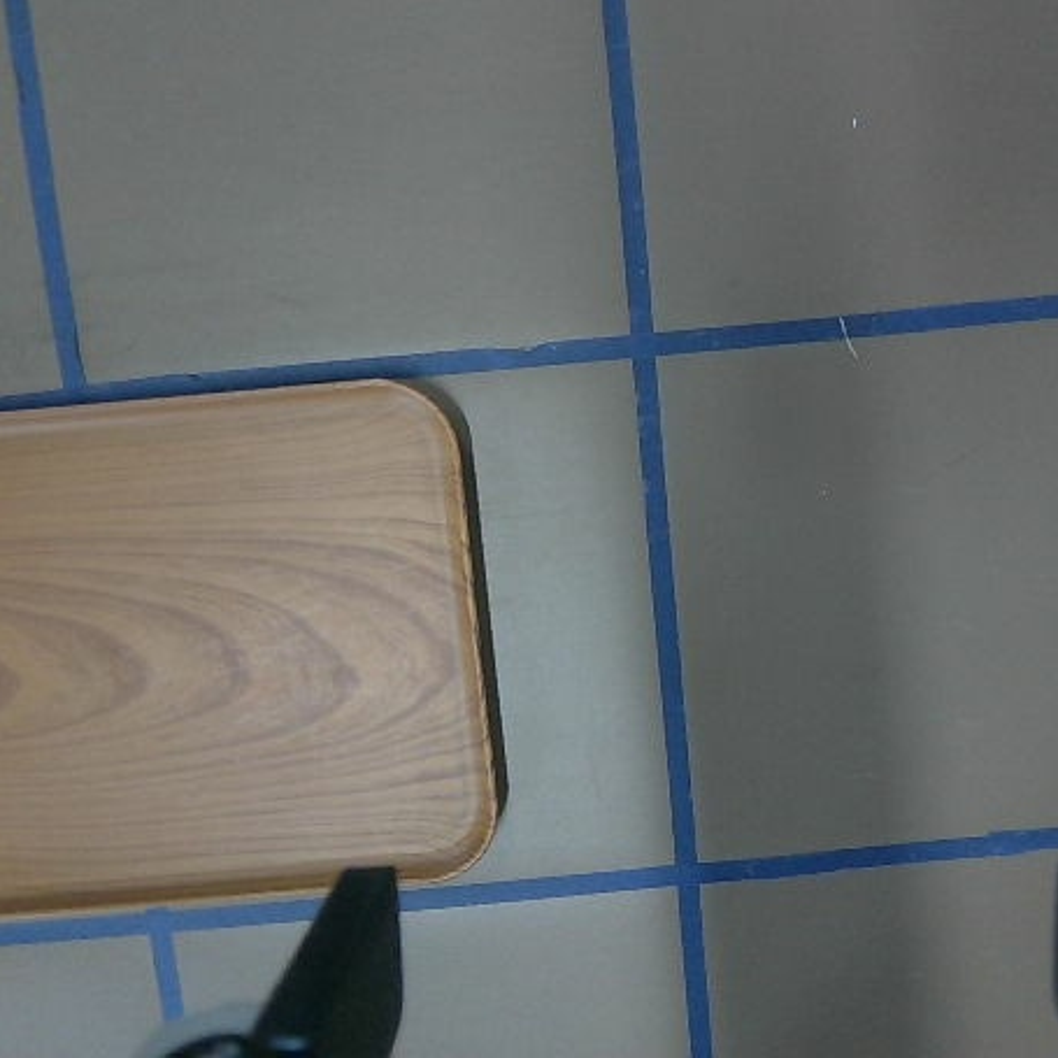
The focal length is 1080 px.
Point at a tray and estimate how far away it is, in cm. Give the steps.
Pixel: (166, 640)
Edge pixels: (155, 400), (198, 898)
Apparent size = √((198 − 155)² + (898 − 400)²) = 500 px
True size ≈ 22.6 cm
Depth = focal length × true size ÷ apparent size = 1080 × 22.6 ÷ 500 = 48.8 cm
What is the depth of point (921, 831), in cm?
49.2
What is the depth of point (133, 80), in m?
0.44
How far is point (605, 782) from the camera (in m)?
0.49
